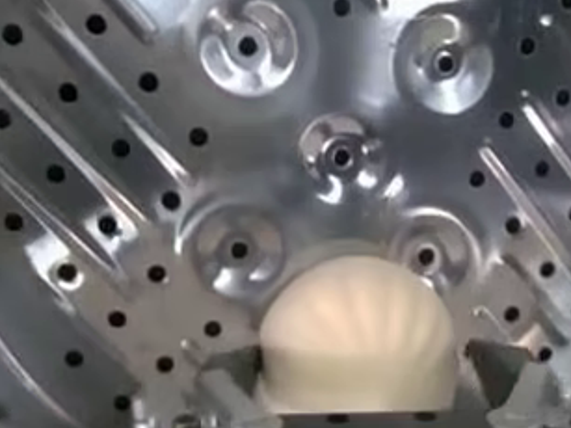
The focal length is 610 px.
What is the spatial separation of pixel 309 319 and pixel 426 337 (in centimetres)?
4.6

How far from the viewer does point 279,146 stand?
23.0cm

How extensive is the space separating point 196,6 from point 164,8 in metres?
0.011

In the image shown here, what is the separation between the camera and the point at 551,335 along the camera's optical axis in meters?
0.250

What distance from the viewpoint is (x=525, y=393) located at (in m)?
0.165

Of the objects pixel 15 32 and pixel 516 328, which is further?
pixel 516 328

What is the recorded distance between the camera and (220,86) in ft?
0.734

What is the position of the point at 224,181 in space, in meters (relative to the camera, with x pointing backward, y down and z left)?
(-0.232, -0.012, 0.022)

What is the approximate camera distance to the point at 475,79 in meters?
0.228

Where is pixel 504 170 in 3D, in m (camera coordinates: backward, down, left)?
(-0.236, -0.017, -0.087)

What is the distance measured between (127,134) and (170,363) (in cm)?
9.1

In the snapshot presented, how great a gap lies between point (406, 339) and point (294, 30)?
12.1 centimetres

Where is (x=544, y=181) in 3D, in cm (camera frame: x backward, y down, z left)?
(-23.7, -1.3, -10.4)

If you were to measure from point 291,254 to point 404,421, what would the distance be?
93mm

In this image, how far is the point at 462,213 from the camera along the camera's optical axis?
23.8cm

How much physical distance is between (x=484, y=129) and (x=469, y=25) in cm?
3.9

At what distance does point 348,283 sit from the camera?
23.7 cm

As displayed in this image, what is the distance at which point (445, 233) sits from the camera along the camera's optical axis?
0.240 meters

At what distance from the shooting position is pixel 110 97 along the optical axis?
22.3 cm
